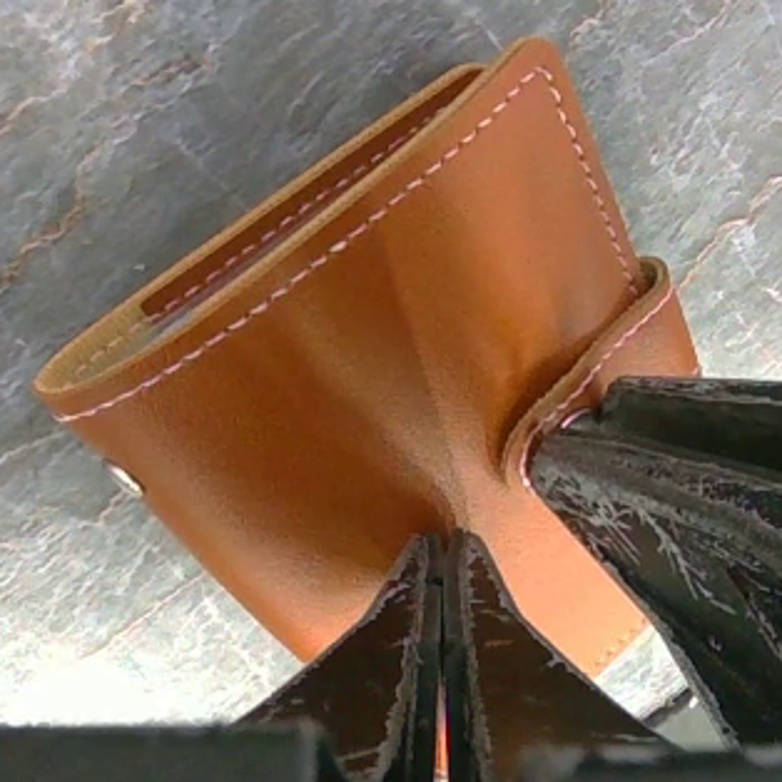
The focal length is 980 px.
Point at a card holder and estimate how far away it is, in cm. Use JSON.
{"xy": [354, 325], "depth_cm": 12.3}
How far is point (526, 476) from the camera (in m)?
0.148
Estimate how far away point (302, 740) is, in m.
0.034
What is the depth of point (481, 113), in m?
0.120
